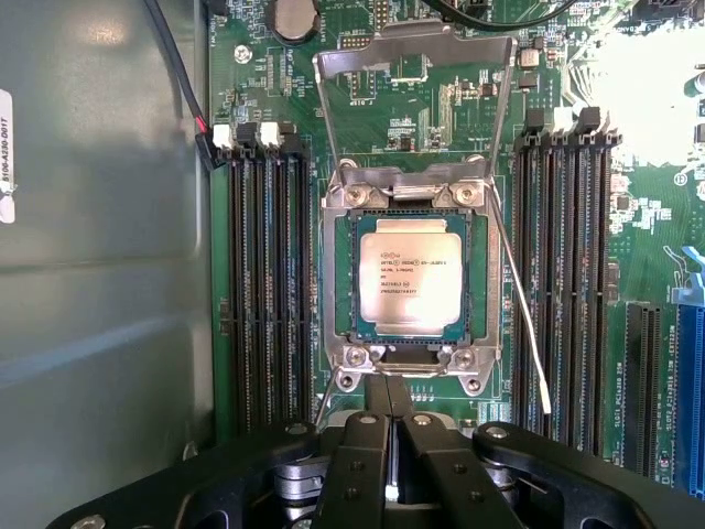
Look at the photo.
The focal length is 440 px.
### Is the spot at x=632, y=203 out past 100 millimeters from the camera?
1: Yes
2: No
1

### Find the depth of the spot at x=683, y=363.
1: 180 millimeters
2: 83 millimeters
1

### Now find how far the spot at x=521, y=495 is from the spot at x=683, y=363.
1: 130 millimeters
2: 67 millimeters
1

